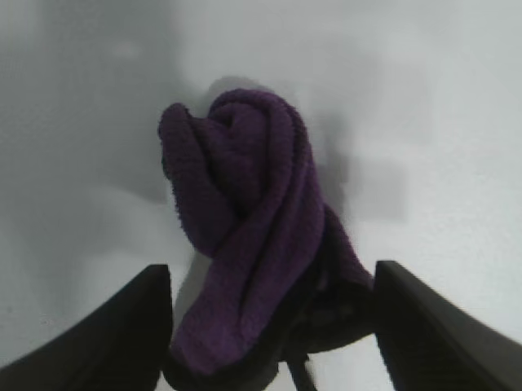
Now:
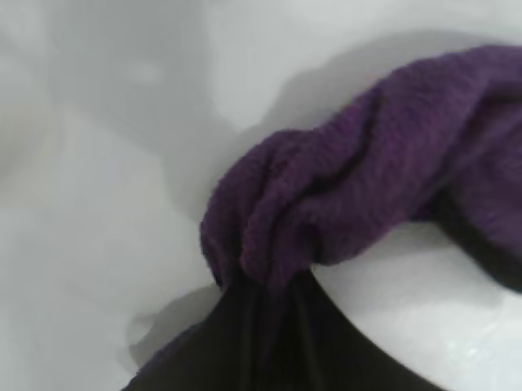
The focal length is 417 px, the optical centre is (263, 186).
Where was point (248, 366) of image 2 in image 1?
on the gripper
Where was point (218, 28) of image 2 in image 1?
out of view
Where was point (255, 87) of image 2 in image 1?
out of view
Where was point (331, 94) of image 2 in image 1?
out of view
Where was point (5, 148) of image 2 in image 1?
out of view
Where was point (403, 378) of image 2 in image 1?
on the gripper
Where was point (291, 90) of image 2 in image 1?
out of view
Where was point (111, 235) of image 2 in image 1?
out of view
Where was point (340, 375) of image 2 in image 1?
on the gripper
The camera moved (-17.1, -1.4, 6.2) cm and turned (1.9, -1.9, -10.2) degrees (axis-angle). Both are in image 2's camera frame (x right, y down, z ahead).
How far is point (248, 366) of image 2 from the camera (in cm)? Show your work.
Match in image 1: it moves with the camera, so can't triangulate
Depth by eye ≈ 7.1 cm
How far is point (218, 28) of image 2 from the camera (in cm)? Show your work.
Match in image 1: out of view, so can't triangulate
Depth by eye ≈ 13.7 cm
